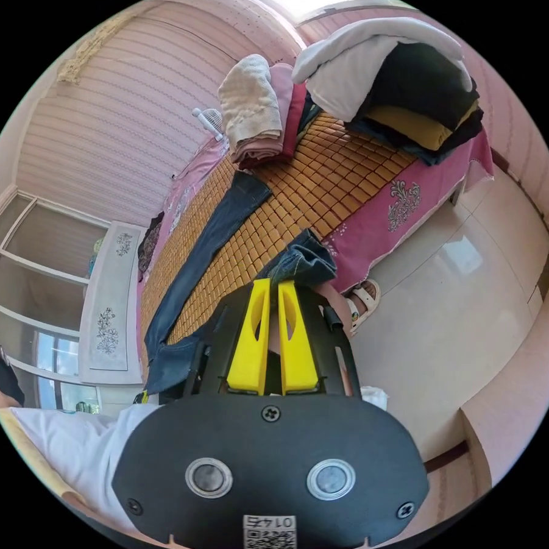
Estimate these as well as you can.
Prompt: Range to the point at 160,209?
Response: 175.7cm.

Prompt: Please identify which of the point at 288,223 and the point at 189,200 is nearest the camera.
Response: The point at 288,223.

Prompt: With the point at 295,135 as zero, what's the depth of the point at 399,298?
Response: 21.6cm.

Prompt: Is the point at 122,279 nearer to the camera than the point at 293,228, or the other way round?
Response: The point at 293,228.

Prompt: Could you tell me how far apart the point at 399,298 and the point at 160,209 really are?
Response: 243.5cm.

Prompt: what is distance between the point at 189,200 and the point at 295,135
Response: 86.0cm.

